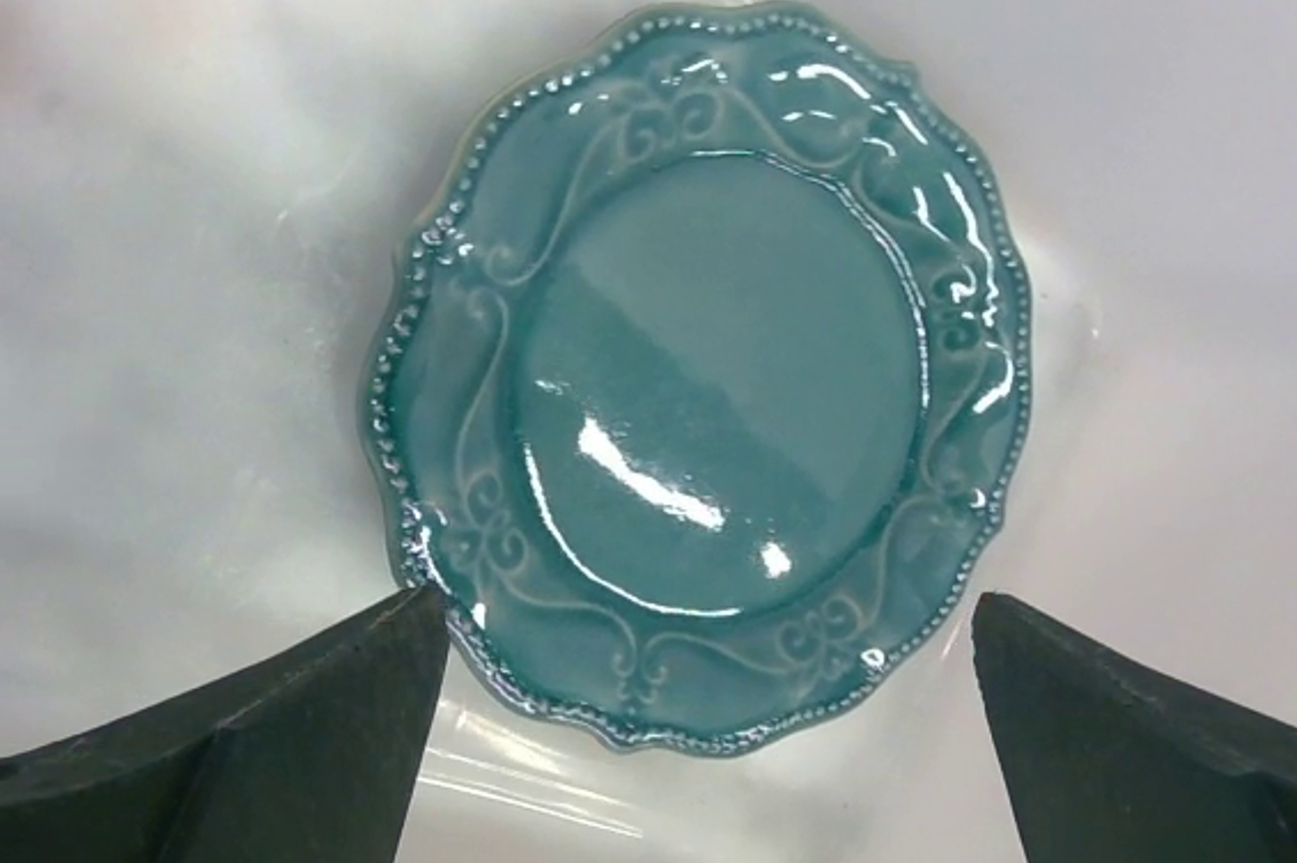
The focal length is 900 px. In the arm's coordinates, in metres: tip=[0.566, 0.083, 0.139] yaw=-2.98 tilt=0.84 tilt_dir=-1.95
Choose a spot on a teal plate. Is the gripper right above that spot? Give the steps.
Teal plate: pixel (696, 398)
Where the gripper would land: (522, 509)
Offset right in the picture ≈ 0.053 m
Offset up in the picture ≈ 0.027 m
Picture right, in the arm's axes = (cos(yaw), sin(yaw)) = (cos(-2.98), sin(-2.98)) = (-0.987, -0.161)
Picture up, in the arm's axes = (-sin(yaw), cos(yaw)) = (0.161, -0.987)
Move = offset right × picture right + offset up × picture up = 0.053 × (-0.987, -0.161) + 0.027 × (0.161, -0.987) = (-0.048, -0.035) m
Target = tip + move = (0.566, 0.083) + (-0.048, -0.035) = (0.518, 0.048) m
Length of the move = √((-0.048)² + (-0.035)²) = 0.059 m
Lined up (within 0.02 m)? 0.059 ≥ 0.02, so no
